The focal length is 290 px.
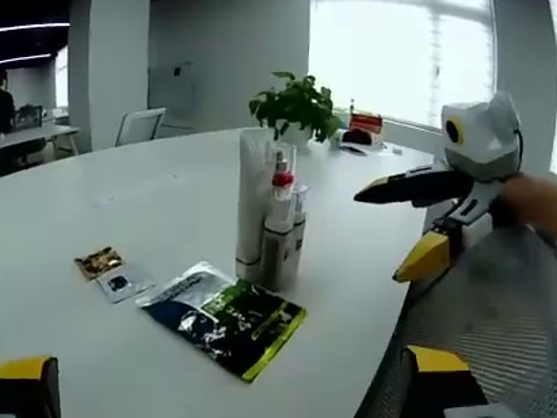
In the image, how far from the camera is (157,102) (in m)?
3.400

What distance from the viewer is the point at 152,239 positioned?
41.7 cm

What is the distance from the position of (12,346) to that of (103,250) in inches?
8.31

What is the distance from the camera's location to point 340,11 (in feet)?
7.176

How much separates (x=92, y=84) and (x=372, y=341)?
293.8 centimetres

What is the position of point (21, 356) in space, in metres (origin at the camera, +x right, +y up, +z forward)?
(-0.245, -0.146, 0.166)

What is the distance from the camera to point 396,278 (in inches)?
7.47

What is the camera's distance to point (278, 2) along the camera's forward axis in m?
2.372

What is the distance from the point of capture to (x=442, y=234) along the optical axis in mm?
192

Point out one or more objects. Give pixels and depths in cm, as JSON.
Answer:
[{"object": "small gold packet", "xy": [99, 262], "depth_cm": 33.6}, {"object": "tall white tube", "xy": [255, 202], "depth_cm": 30.3}, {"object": "red collar", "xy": [282, 179], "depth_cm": 33.8}, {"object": "green-and-black sachet", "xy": [228, 322], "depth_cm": 27.6}, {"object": "white table", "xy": [58, 238], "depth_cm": 37.4}, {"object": "small card", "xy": [117, 285], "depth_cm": 30.1}]

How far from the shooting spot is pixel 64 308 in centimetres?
24.4

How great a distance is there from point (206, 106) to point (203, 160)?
250.1cm

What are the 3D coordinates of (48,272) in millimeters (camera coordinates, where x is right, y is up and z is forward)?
(-313, -85, 293)

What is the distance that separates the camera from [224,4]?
2616 millimetres

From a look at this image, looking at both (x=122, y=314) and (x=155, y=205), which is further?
(x=155, y=205)

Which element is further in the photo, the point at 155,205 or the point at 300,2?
the point at 300,2

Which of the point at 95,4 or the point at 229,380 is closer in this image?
the point at 229,380

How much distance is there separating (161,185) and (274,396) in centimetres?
57.2
